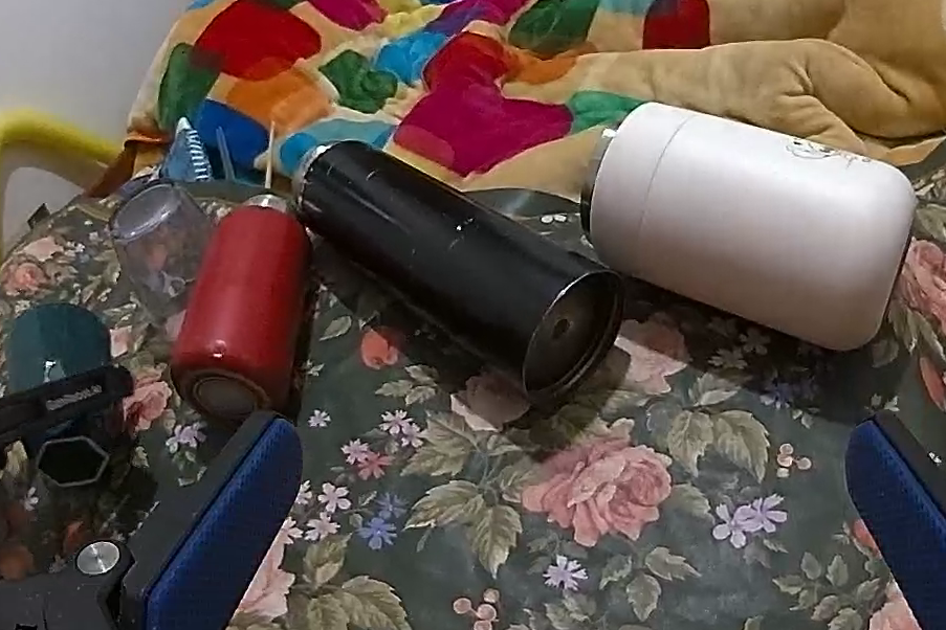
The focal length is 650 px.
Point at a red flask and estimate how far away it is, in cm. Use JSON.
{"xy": [235, 349], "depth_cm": 25.3}
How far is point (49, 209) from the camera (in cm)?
112.7
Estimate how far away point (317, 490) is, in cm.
25.3
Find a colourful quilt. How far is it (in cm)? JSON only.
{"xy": [410, 46], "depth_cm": 81.6}
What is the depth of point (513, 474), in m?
0.25
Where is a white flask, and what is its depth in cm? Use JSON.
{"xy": [776, 230], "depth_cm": 23.7}
